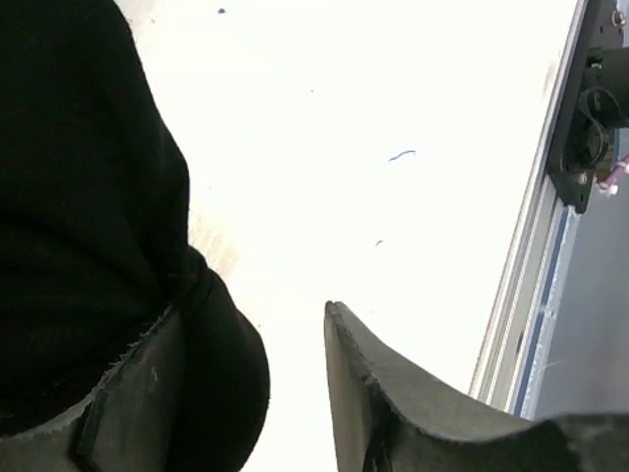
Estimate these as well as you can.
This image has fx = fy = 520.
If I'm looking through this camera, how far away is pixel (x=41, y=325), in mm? 112 mm
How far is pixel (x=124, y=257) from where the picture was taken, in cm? 12.5 cm
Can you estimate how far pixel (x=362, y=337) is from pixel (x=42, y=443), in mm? 71 mm
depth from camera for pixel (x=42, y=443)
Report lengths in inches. 2.2 in
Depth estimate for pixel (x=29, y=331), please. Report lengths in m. 0.110 m
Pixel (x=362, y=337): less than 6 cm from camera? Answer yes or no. No
